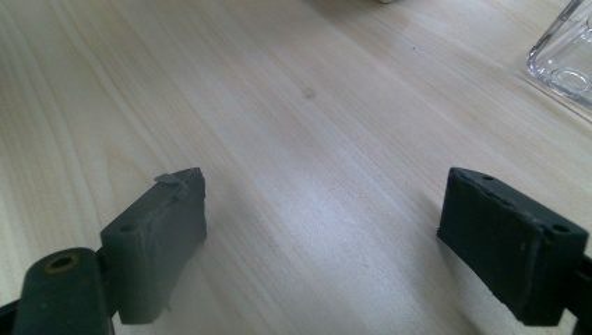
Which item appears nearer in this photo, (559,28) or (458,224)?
(458,224)

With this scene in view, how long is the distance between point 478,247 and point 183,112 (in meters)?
0.114

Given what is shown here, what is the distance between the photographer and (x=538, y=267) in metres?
0.060

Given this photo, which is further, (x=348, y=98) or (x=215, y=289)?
(x=348, y=98)

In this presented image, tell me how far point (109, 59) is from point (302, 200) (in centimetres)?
11.6

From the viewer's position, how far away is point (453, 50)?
0.142 metres

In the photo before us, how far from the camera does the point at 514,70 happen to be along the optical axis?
13.6 cm

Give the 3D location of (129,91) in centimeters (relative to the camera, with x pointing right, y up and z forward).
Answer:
(-7.3, 3.4, 13.3)

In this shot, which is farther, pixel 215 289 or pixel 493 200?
pixel 215 289

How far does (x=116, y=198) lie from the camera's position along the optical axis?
10.7 cm

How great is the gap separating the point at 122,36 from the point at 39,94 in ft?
0.150

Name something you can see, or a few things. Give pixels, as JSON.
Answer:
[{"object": "clear divided organizer", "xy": [563, 63]}]

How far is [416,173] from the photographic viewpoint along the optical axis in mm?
111

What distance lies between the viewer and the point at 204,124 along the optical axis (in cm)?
12.3

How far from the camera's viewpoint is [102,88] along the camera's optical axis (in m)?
0.134

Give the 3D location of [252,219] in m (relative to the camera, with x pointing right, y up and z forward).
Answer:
(-0.015, -0.018, 0.103)

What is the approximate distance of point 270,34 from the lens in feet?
0.492
